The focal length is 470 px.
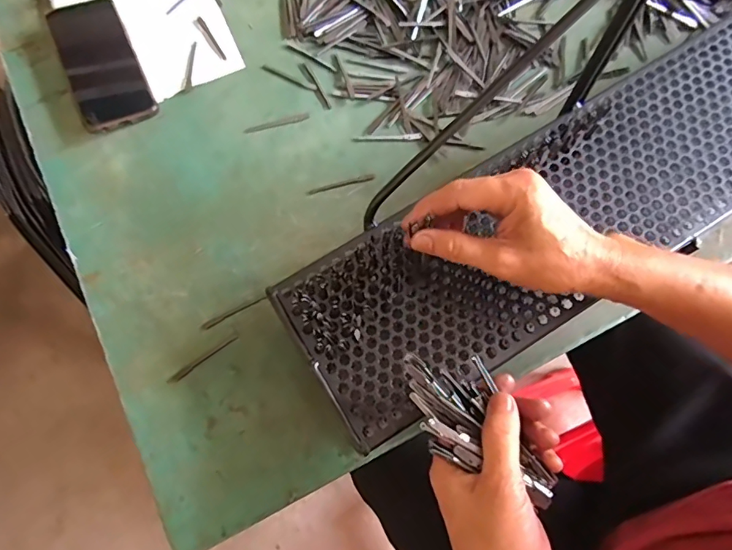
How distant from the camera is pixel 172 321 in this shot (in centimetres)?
43.3

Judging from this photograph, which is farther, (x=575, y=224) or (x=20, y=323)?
(x=20, y=323)

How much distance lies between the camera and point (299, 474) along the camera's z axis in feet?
1.284

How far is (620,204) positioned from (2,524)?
4.030ft

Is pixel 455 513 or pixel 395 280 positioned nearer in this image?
pixel 455 513

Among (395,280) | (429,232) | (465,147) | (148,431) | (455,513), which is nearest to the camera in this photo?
(455,513)

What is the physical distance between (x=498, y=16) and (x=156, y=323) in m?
0.483

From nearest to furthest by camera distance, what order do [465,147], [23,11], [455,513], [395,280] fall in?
[455,513] → [395,280] → [465,147] → [23,11]

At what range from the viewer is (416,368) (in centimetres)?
31.2

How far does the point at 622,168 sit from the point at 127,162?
0.471 m

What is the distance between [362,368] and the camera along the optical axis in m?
0.345

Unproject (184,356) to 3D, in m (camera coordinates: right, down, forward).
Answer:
(-0.164, 0.073, 0.422)

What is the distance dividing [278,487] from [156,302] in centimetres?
20.2

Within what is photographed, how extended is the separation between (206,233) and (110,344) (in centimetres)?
13.4

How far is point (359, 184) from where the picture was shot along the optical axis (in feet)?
1.536

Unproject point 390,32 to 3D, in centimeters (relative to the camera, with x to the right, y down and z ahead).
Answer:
(2.8, -26.8, 51.8)

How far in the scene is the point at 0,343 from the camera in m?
1.058

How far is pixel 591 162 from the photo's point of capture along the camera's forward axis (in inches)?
15.34

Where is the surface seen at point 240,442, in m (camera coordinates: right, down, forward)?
(-0.108, 0.143, 0.400)

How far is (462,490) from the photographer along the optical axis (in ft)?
0.909

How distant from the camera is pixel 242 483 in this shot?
39.1cm

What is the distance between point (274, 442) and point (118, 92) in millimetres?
393
